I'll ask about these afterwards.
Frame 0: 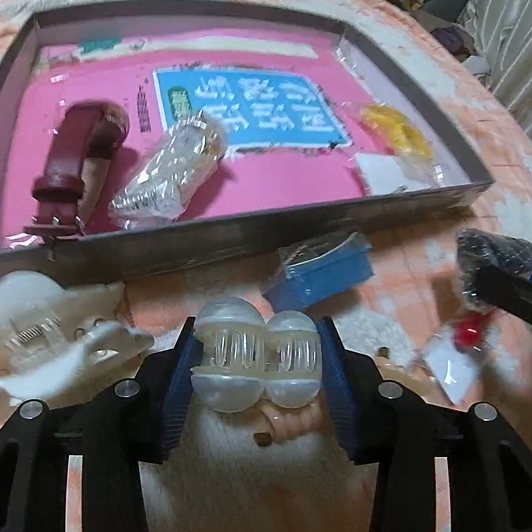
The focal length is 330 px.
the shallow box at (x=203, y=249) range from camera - 12.2 centimeters
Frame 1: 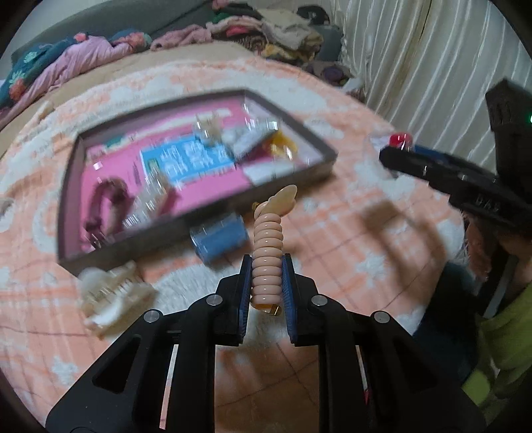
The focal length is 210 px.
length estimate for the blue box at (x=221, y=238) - 4.3 centimeters
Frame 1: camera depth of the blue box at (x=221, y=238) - 15.2 centimeters
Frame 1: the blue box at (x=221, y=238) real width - 2.7 centimeters
